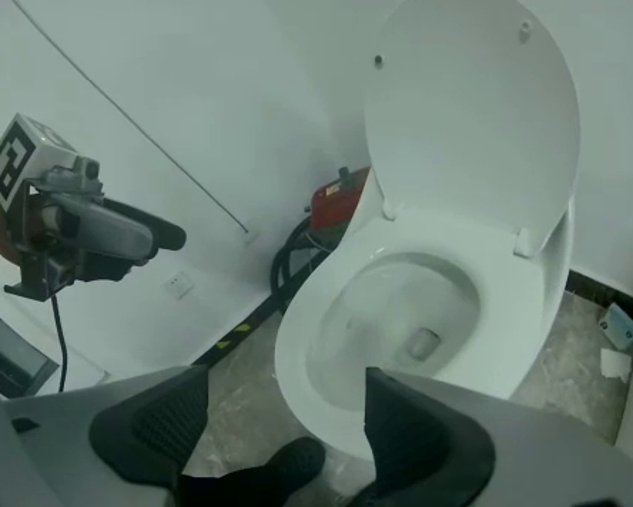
**Which is the far one, pixel (136, 315) or pixel (387, 331)?**
Pixel (136, 315)

**Which is the far one, pixel (183, 110) or pixel (294, 279)?**
Pixel (294, 279)

**Which is the far one, pixel (331, 361) or the bowl at pixel (412, 312)?**
The bowl at pixel (412, 312)

**Which is the far one, pixel (402, 325) or pixel (304, 194)?**
Pixel (304, 194)

